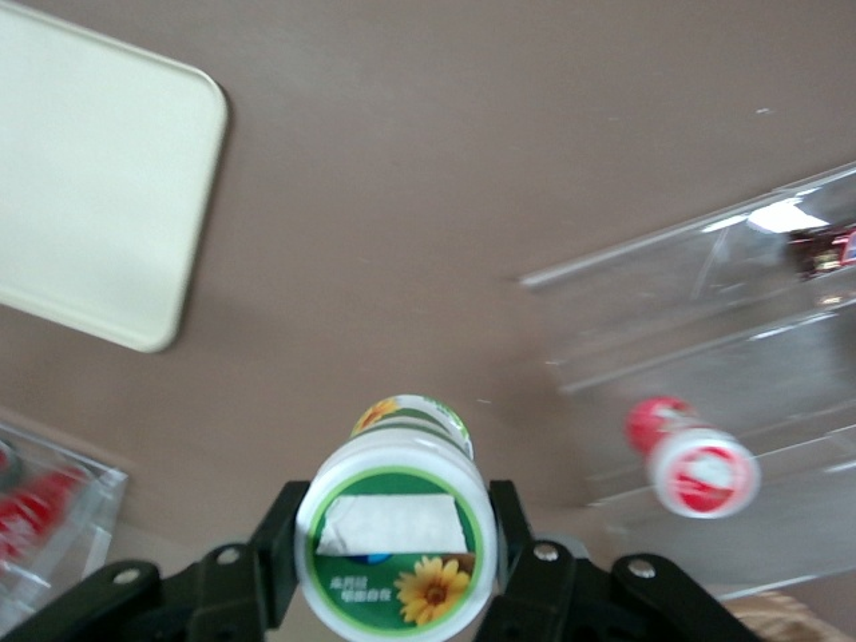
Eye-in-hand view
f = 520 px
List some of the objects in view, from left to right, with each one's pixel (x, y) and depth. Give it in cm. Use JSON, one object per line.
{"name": "clear plastic bin", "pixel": [59, 506], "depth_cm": 47.9}
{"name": "white plastic tray", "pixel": [110, 149], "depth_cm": 47.2}
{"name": "red and white bottle", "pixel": [696, 468], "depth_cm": 31.2}
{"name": "clear plastic bin", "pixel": [744, 313], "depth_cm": 45.9}

